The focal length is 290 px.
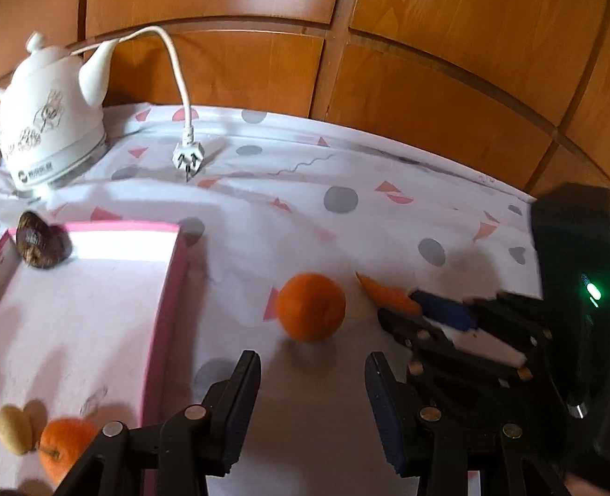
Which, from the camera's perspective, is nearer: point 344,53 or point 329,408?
point 329,408

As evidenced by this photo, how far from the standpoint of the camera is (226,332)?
0.157 m

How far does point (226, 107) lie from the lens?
352 mm

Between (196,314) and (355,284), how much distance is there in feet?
0.369

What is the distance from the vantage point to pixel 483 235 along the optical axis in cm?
26.6

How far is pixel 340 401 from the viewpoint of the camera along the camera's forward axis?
0.141 m

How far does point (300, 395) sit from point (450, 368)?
0.262 feet

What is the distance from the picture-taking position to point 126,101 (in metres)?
0.326

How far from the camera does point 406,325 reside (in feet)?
0.524

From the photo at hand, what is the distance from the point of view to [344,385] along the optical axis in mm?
148

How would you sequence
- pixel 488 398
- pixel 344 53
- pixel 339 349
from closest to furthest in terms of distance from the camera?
pixel 488 398, pixel 339 349, pixel 344 53

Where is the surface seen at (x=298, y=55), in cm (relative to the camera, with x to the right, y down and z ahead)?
(-0.9, -24.4, 30.2)

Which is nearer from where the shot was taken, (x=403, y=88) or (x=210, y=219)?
(x=210, y=219)

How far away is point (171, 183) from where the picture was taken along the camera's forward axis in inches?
8.51

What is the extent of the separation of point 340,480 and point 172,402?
0.095 m

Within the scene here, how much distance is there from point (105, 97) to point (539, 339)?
551 millimetres

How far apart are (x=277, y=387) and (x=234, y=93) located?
1.165ft

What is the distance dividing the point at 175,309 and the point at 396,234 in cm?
19.5

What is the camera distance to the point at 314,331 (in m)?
0.152

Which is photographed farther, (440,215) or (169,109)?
(169,109)

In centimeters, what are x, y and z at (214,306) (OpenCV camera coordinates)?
(-5.6, 3.5, 16.7)

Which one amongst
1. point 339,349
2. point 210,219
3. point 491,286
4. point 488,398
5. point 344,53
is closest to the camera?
point 488,398

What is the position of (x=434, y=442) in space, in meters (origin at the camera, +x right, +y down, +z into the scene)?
(0.034, 0.050, 0.056)
